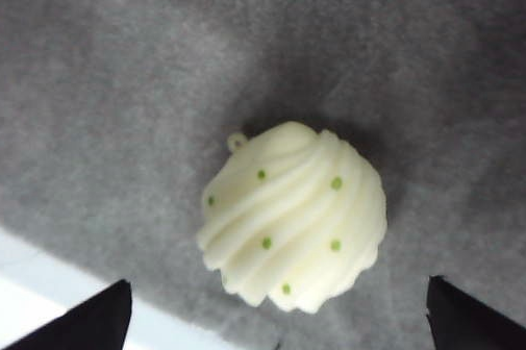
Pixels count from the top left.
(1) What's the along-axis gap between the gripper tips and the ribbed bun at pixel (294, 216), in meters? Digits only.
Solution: 0.012
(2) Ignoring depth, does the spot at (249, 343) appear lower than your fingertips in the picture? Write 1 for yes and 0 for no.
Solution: 1
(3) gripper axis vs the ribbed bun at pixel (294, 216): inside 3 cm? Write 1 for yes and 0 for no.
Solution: 1
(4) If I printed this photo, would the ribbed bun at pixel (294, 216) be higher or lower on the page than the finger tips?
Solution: higher
